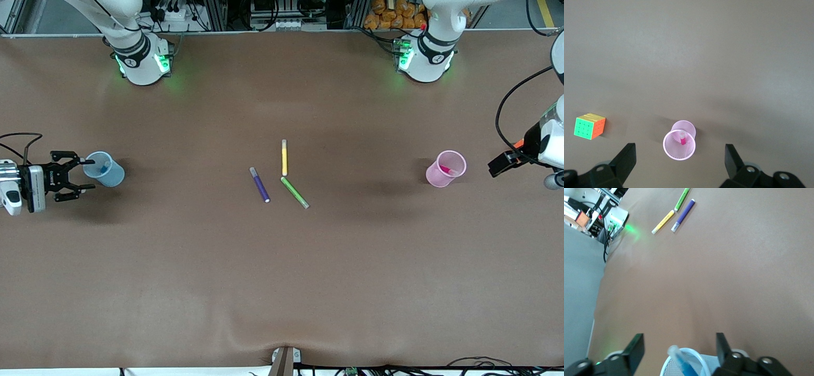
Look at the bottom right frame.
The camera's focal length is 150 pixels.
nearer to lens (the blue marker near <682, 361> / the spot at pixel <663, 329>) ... the blue marker near <682, 361>
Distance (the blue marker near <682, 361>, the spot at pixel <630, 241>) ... 77.9cm
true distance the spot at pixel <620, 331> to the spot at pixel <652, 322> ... 17.9cm
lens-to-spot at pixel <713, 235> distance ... 40.8cm
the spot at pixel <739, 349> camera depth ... 25.4cm
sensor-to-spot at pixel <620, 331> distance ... 53.4cm
